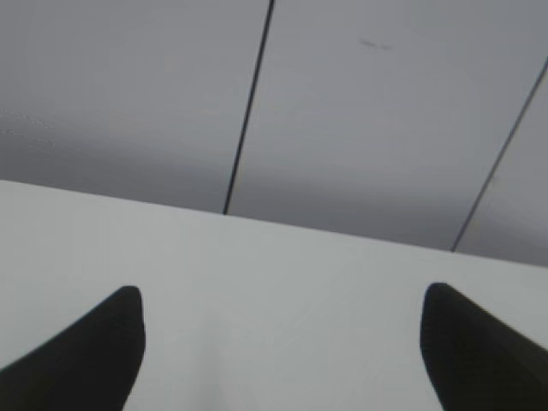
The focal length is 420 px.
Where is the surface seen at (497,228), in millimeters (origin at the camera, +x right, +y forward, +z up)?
(360, 689, -56)

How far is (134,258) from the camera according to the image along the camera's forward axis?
38.5 cm

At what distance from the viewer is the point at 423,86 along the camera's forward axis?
1.812ft

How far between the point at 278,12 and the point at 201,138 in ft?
0.600

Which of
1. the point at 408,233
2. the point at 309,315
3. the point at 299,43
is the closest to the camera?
the point at 309,315

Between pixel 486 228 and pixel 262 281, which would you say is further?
pixel 486 228

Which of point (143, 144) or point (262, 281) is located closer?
point (262, 281)

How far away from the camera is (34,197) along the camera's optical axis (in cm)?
41.7

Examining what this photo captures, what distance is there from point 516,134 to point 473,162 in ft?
0.225

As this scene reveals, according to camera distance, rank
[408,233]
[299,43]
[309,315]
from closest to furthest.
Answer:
[309,315] → [299,43] → [408,233]

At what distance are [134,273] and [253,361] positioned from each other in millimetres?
130

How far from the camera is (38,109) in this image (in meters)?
0.515

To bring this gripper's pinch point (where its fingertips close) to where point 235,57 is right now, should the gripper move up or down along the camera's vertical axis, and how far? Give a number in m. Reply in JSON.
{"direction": "up", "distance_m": 0.196}

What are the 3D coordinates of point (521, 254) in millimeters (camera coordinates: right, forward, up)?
(417, 724, -104)

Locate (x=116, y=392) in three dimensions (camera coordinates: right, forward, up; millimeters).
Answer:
(-38, 101, -47)

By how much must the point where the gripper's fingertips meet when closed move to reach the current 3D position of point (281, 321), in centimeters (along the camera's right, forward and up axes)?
(0.2, 24.7, -7.9)

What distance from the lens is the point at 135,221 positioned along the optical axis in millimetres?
431

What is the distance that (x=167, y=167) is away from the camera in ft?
1.877

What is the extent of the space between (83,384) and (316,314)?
32.0 centimetres

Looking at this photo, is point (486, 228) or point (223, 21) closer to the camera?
point (223, 21)

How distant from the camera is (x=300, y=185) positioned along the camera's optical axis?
0.607m

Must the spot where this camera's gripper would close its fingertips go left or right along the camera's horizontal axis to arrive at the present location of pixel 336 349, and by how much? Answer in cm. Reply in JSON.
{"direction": "right", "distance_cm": 4.9}

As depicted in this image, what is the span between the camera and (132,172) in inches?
22.45

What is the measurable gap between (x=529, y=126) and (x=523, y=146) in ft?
0.104

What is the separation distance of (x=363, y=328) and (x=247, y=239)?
152 millimetres

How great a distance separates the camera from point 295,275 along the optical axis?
430 millimetres

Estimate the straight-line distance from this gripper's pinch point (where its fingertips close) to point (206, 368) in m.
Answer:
0.212
